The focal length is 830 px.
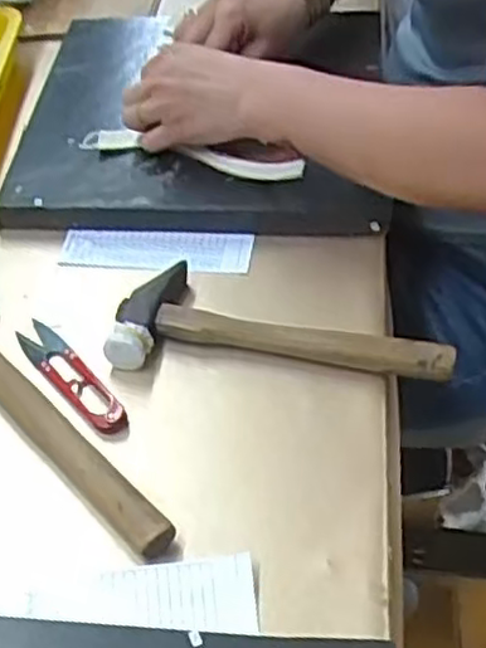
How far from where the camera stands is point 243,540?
0.45 m

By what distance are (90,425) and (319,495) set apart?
14.6cm

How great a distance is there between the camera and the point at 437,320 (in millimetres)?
690

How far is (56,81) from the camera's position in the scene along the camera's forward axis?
0.76m

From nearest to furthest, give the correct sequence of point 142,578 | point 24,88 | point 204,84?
1. point 142,578
2. point 204,84
3. point 24,88

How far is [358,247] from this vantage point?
0.62 m

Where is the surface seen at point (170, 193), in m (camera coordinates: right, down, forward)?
(-0.055, -0.097, 0.634)

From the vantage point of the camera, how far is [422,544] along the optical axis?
1.02 metres

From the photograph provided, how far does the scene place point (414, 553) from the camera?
1037mm

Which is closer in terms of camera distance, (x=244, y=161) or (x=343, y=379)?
(x=343, y=379)

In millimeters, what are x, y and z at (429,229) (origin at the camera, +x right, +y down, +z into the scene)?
(148, -73, 693)

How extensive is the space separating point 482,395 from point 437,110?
0.932ft

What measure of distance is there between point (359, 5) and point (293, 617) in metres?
0.64

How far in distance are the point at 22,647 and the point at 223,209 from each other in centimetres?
35.7

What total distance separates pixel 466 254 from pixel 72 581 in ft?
1.40

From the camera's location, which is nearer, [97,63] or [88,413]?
[88,413]

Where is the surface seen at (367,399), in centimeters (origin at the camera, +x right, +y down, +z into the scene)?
(7.7, 4.8, 52.3)

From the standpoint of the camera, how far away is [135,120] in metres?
0.66

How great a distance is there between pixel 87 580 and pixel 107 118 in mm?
408

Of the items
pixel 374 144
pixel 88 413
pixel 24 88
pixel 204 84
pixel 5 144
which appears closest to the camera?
pixel 88 413

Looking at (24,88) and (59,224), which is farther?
(24,88)

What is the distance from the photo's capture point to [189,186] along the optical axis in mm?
641

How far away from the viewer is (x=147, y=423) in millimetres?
511
